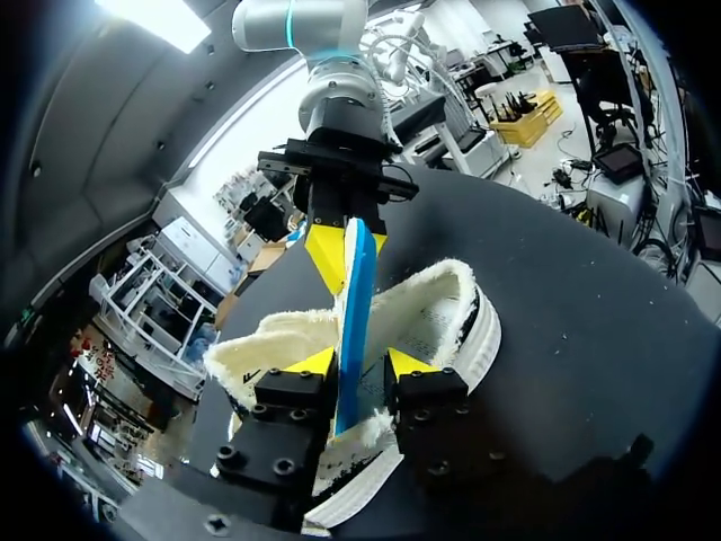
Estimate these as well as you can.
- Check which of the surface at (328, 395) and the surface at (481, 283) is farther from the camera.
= surface at (481, 283)
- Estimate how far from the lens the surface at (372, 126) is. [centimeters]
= 18.4
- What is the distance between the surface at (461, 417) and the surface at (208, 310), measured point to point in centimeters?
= 401.5
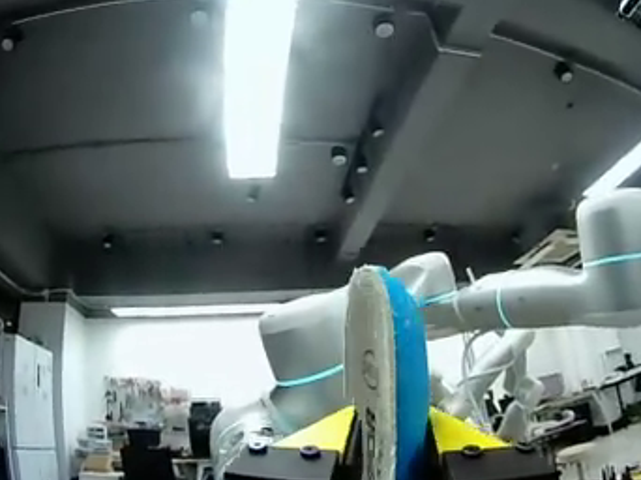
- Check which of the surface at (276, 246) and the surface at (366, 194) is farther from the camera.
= surface at (276, 246)
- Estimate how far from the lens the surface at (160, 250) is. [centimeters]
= 475.3
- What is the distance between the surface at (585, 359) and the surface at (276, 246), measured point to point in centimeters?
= 485.0
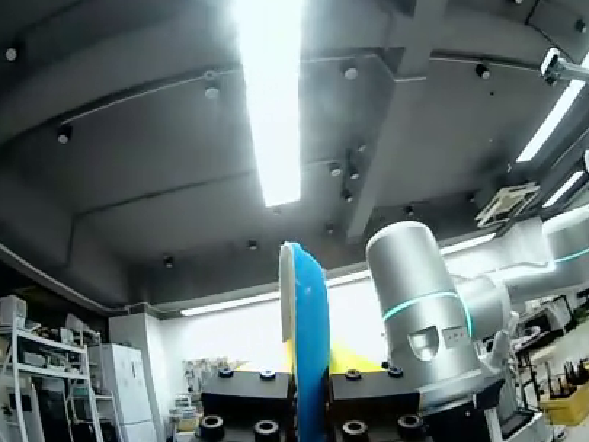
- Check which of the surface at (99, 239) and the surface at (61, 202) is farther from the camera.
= surface at (99, 239)
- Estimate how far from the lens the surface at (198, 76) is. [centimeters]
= 231.0
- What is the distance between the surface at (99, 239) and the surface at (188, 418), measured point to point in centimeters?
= 296.1
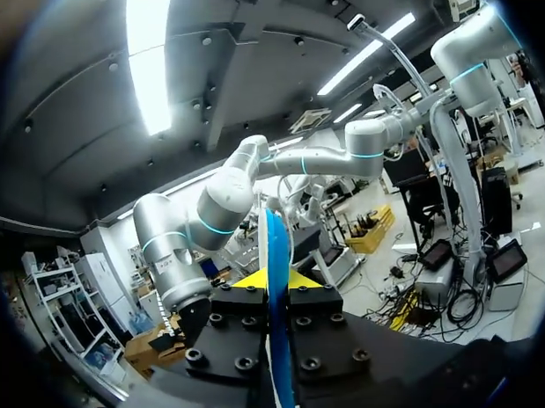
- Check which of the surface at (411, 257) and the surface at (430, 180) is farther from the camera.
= surface at (411, 257)
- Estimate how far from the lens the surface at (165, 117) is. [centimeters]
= 163.4
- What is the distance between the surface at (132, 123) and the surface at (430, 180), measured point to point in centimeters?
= 401.0
